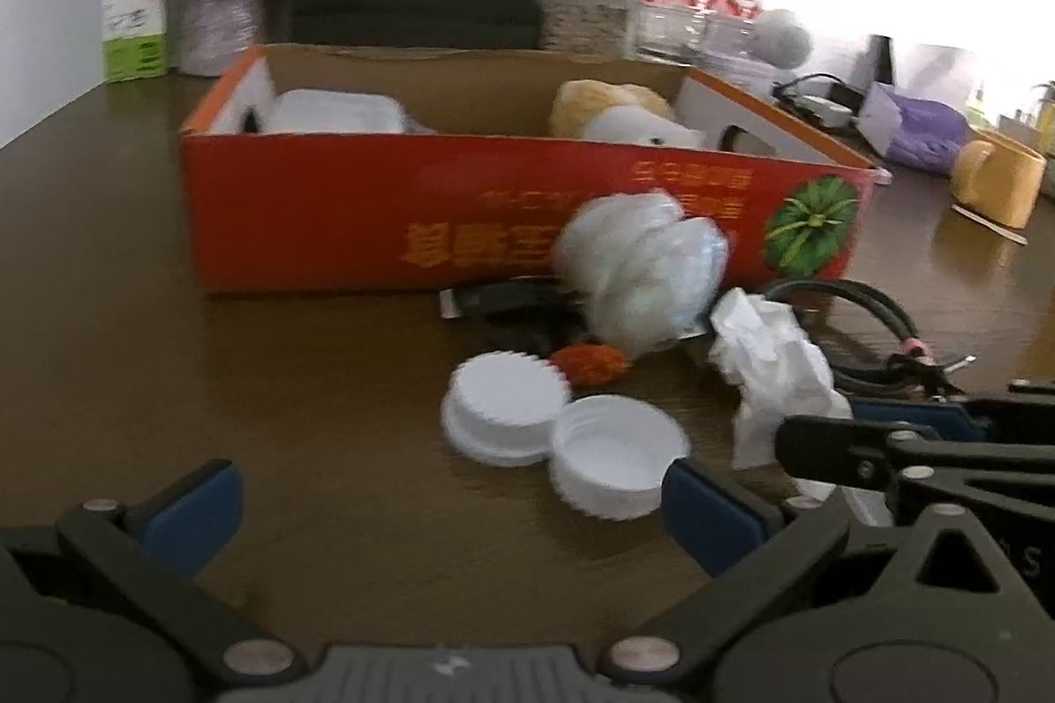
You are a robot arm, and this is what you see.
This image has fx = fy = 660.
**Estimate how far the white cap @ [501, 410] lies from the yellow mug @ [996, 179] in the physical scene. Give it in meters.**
0.600 meters

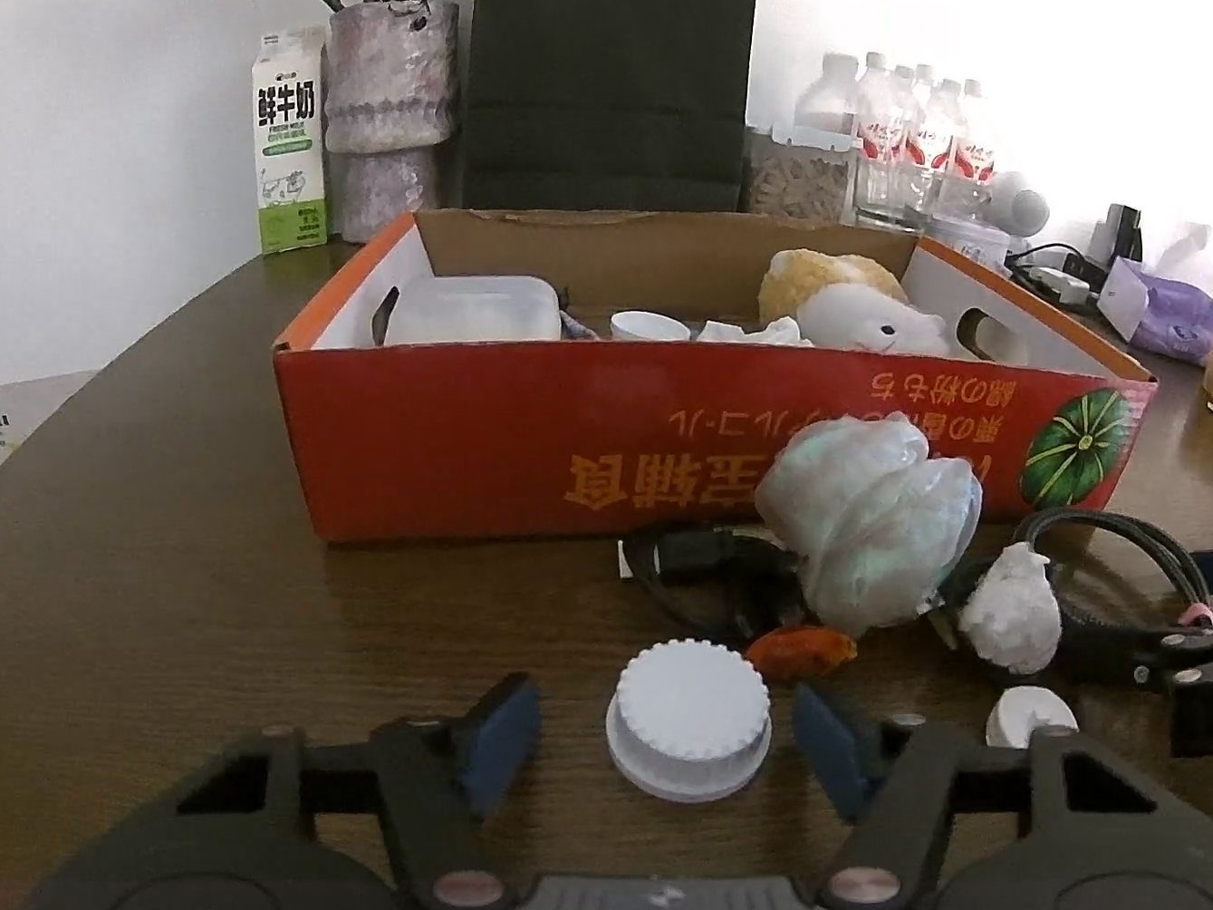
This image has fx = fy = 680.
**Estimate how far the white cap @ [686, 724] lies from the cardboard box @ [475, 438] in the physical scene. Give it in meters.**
0.102 meters

